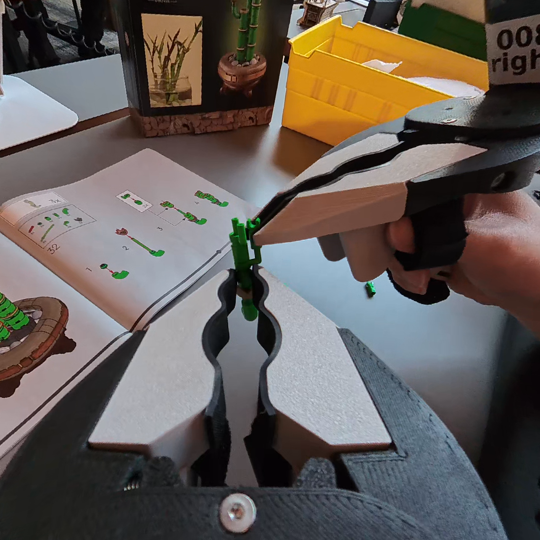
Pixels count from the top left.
- the surface at [1, 376] z distance from camera: 177 mm
- closer one (the yellow bin seen at [336, 99], the dark set box seen at [197, 31]): the dark set box
- the grey table seen at [395, 337] / the dark set box seen at [197, 31] distance: 373 mm
- the grey table seen at [395, 337] depth estimate: 270 mm
- distance from the yellow bin seen at [336, 99] to the open instruction booklet seen at [39, 289]: 410 mm
- lens-to-open instruction booklet seen at [39, 289] distance: 220 mm
- range the surface at [1, 376] to the surface at [535, 513]: 335 mm
- straight-line distance the surface at [139, 419] to the surface at [383, 294]: 274 mm
